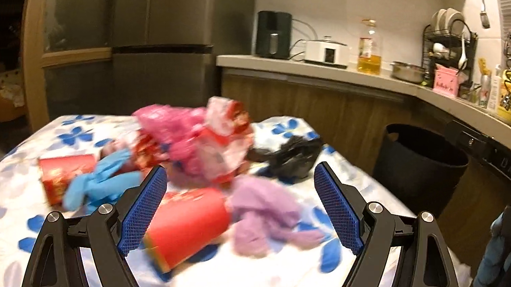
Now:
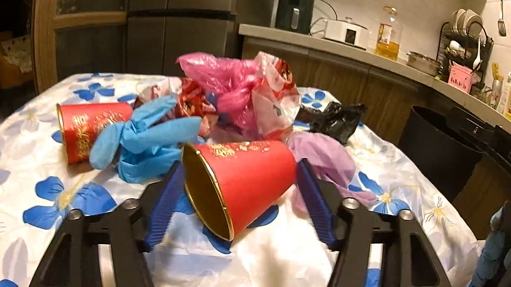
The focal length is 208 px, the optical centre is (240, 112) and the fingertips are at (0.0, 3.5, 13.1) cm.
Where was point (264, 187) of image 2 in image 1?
[194, 233]
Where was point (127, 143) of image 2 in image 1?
[90, 191]
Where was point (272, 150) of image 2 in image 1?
[203, 199]
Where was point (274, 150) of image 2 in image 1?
[206, 199]
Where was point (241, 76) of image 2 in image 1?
[189, 126]
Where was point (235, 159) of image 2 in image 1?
[167, 209]
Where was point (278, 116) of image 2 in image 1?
[220, 163]
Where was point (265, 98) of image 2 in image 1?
[208, 147]
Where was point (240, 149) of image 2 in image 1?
[174, 199]
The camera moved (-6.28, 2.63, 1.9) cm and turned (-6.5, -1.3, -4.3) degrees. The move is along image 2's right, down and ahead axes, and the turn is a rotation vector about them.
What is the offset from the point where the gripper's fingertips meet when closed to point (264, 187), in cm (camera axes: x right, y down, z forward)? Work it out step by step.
Match in image 1: (194, 233)
Lens distortion: too large to triangulate
Depth ≈ 14.9 cm
Right of the camera ≈ 1.8 cm
Down from the camera ≈ 5.7 cm
From the fingertips = (right, down, depth) - fingertips = (1.8, 5.7, 14.9) - (0.0, 3.5, 13.1) = (1.8, 2.2, 1.8) cm
Between the fingers? no
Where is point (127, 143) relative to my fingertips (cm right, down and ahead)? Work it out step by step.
Match in image 1: (90, 191)
Lens distortion: too large to triangulate
Depth ≈ 15.6 cm
Right of the camera ≈ -9.7 cm
Down from the camera ≈ 2.6 cm
From the fingertips = (right, down, depth) - fingertips = (-9.7, 2.6, 15.6) - (0.0, 3.5, 13.1) = (-9.7, -0.9, 2.5) cm
Between the fingers? no
